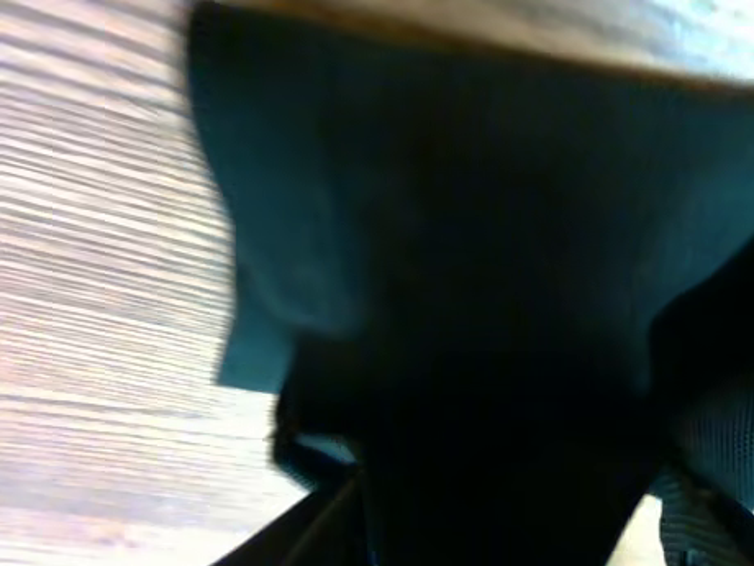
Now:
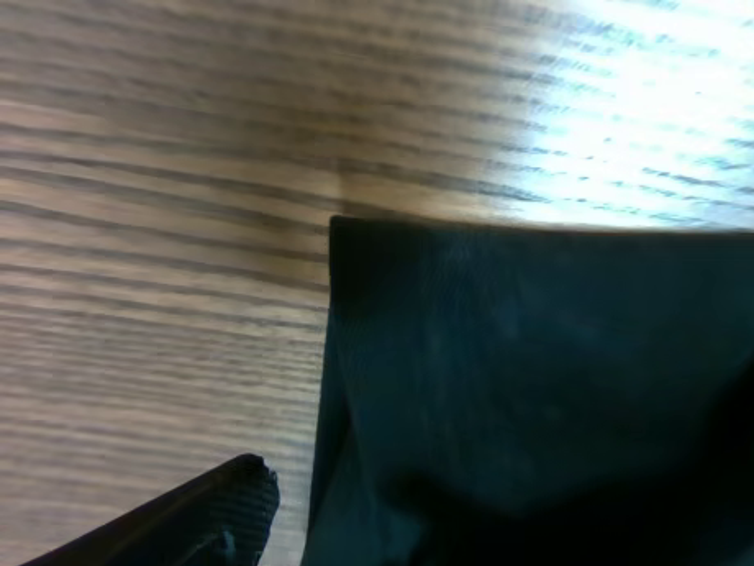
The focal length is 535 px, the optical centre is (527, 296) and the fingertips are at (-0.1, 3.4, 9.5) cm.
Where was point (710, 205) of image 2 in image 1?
[725, 43]
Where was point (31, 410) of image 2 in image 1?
out of view
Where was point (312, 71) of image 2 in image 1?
out of view
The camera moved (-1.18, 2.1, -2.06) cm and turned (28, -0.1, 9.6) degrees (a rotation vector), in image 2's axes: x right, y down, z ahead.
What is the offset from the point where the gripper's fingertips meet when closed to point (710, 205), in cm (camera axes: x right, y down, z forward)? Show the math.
In image 1: (725, 43)
Lens distortion: small
With the camera's turn undone = (725, 43) rotated by (-28, 0.1, -9.6) degrees = (685, 294)
Parallax in y = 294 - 205 = 89 px
Pixels from centre = 294 - 296 = -2 px
Depth = (focal length * move down - pixels from centre * move ahead) / parallax = (535 * 2.1 - (-2) * (-2.06)) / 89 = (1123.5 - 4.12) / 89 = 1119.38 / 89 = 12.6 cm
Right of the camera = (x - centre x) * depth / focal length = (710 - 527) * 12.6 / 535 = 4.3 cm
Down from the camera = (y - centre y) * depth / focal length = (205 - 296) * 12.6 / 535 = -2.1 cm
Offset = (right, down, depth) - fingertips = (4.3, -2.1, 12.6) - (-0.1, 3.4, 9.5) = (4.4, -5.5, 3.1) cm
Between the fingers? no
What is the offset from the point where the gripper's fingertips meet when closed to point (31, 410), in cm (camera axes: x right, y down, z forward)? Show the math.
In image 1: out of view, so can't triangulate
Depth by eye ≈ 13.4 cm
Right of the camera ≈ -12.6 cm
Down from the camera ≈ 2.9 cm
Offset = (right, down, depth) - fingertips = (-12.6, 2.9, 13.4) - (-0.1, 3.4, 9.5) = (-12.5, -0.5, 3.9) cm
Between the fingers? no
